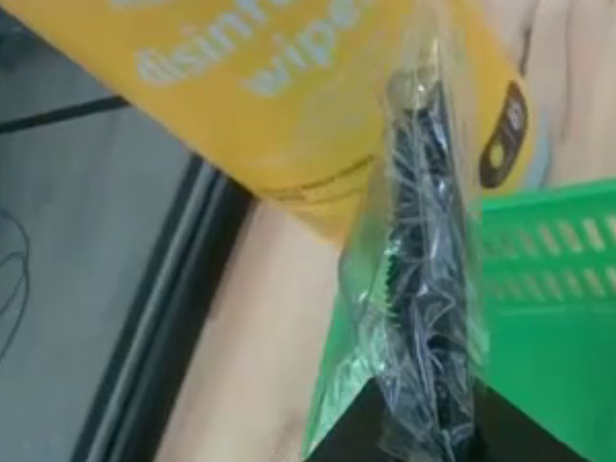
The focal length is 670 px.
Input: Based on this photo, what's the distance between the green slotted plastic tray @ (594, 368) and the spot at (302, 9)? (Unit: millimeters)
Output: It's about 142 mm.
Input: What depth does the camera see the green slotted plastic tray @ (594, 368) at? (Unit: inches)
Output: Close to 8.1 in.
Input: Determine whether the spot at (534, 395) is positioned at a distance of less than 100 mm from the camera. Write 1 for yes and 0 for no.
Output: 0
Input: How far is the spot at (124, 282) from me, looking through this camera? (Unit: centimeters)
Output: Roughly 211.4 cm.
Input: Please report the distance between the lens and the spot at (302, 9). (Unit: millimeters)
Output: Roughly 171 mm.
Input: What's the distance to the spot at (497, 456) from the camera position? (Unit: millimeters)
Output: Close to 72 mm.
